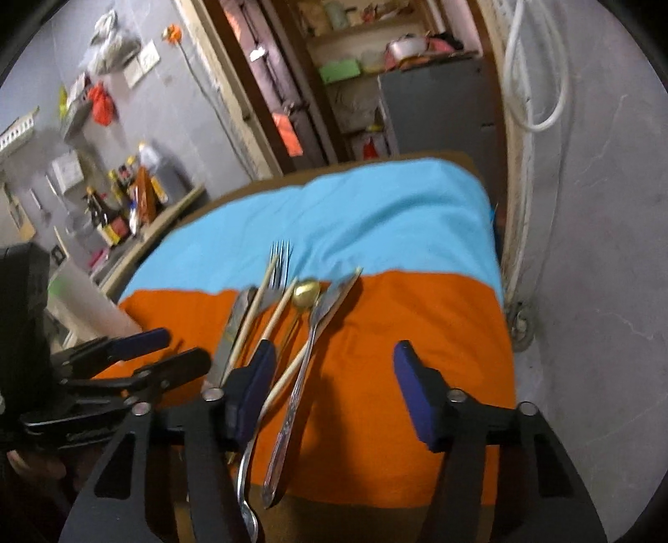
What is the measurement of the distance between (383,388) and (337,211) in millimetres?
170

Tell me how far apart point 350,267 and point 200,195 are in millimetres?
756

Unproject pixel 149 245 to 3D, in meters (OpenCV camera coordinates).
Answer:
(-0.481, -0.089, 0.549)

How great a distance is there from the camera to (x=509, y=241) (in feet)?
2.19

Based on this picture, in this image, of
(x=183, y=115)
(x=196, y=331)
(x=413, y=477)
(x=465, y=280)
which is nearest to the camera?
(x=413, y=477)

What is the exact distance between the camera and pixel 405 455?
0.10 meters

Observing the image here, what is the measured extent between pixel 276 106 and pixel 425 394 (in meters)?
1.45

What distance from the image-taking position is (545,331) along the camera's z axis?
0.63 m

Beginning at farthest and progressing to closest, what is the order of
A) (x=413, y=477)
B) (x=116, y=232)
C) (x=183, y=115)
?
1. (x=116, y=232)
2. (x=183, y=115)
3. (x=413, y=477)

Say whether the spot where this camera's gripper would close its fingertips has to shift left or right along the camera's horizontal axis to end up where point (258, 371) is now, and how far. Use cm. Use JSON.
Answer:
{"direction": "left", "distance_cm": 2.9}

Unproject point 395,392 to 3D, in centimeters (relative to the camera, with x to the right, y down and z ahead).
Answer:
(3.4, 6.0, 12.3)

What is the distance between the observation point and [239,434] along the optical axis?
0.07 m

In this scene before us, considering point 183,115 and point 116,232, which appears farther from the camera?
point 116,232

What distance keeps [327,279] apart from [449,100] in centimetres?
90.7

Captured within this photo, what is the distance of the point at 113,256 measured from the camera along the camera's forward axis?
2.232 feet

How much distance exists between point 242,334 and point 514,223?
77.9 cm

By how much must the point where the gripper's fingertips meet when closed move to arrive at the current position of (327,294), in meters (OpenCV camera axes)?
(-0.004, -0.026, 0.056)

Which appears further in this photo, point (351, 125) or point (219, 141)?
point (351, 125)

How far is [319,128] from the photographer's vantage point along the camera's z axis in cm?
122.1

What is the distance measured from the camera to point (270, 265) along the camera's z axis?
0.23m

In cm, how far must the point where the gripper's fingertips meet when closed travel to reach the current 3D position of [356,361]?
2.4

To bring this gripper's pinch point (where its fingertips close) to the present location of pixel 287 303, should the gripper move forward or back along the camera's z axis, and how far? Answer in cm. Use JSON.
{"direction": "forward", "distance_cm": 7.0}

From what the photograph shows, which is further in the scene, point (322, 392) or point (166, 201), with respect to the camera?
point (166, 201)

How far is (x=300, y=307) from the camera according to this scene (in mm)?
191

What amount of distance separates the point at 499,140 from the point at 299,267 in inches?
28.23

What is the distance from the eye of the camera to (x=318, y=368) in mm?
152

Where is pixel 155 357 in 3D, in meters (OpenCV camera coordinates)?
(-0.174, 0.077, 0.201)
